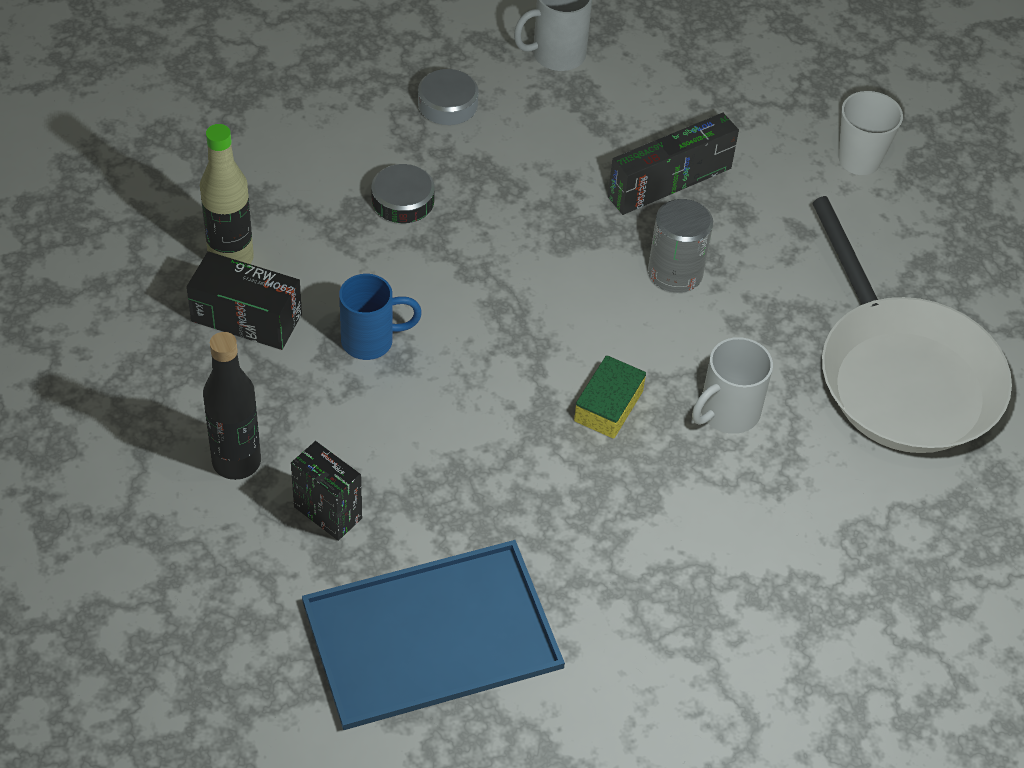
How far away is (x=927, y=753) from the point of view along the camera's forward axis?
7.154ft

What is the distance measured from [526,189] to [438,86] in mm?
205

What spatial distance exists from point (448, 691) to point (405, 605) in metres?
0.127

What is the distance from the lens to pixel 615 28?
2875mm

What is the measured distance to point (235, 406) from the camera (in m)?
2.247

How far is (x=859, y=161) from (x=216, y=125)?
896 millimetres

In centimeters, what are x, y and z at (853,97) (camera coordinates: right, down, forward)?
(47.1, -39.5, 268.2)

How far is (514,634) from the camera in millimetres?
2244

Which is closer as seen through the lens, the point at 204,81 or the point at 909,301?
the point at 909,301

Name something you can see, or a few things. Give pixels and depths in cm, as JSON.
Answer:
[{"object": "mug", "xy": [734, 386], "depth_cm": 236.1}]

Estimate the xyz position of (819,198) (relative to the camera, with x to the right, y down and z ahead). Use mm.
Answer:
(409, -247, 2585)

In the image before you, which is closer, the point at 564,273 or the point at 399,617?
the point at 399,617

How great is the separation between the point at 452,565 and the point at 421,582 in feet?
0.143

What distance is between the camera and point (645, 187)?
263.0cm

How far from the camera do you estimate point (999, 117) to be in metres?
2.800

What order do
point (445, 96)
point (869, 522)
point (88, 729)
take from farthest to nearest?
point (445, 96) → point (869, 522) → point (88, 729)

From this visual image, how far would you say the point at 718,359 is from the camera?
7.953 feet

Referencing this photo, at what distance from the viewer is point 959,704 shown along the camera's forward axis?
7.283 feet
